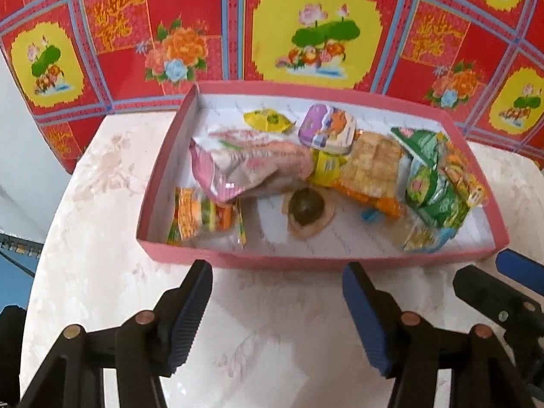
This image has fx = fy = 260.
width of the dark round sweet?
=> Roughly 2.5 centimeters
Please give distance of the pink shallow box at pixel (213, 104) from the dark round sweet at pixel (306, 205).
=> Roughly 14.7 centimeters
